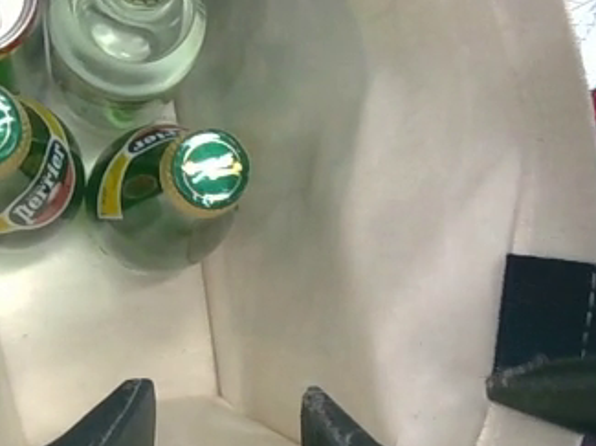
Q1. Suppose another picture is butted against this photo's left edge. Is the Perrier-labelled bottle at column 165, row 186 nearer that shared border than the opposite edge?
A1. Yes

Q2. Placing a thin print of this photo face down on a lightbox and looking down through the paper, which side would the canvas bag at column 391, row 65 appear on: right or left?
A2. Left

